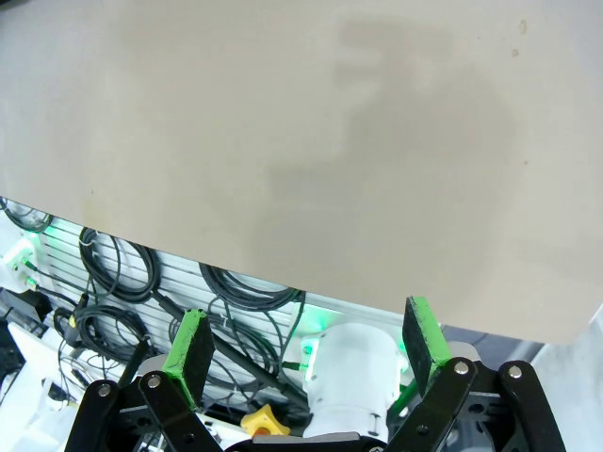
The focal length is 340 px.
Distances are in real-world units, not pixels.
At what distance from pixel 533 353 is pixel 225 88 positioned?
1829 millimetres

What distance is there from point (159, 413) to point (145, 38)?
289 mm

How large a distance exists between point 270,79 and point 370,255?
17.2cm

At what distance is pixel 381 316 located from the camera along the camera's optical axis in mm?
521

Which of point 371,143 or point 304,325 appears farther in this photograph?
point 304,325

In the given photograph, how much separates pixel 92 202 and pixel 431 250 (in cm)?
36.2

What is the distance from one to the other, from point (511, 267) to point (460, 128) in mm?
143

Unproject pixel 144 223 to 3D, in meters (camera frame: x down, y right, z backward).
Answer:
(-0.013, -0.168, -0.338)

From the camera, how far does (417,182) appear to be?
0.261 m

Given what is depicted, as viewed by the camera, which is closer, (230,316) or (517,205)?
(517,205)

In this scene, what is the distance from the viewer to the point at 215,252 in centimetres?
33.7

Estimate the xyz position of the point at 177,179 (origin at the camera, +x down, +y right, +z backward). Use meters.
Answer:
(-0.053, -0.117, -0.303)

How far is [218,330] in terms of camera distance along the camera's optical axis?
0.605 meters

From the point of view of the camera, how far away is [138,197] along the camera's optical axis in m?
0.322

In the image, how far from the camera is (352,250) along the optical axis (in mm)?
303

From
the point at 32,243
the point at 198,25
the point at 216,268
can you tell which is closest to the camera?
the point at 198,25

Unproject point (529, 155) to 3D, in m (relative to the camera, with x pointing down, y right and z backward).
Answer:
(-0.064, 0.183, -0.227)

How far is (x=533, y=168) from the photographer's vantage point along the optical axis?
0.231 meters

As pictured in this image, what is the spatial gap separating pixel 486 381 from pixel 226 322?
548mm

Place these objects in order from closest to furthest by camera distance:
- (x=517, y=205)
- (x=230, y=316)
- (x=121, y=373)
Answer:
(x=517, y=205)
(x=230, y=316)
(x=121, y=373)

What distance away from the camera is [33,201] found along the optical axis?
0.365m

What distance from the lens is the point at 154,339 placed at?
680 mm

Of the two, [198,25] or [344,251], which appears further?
[344,251]
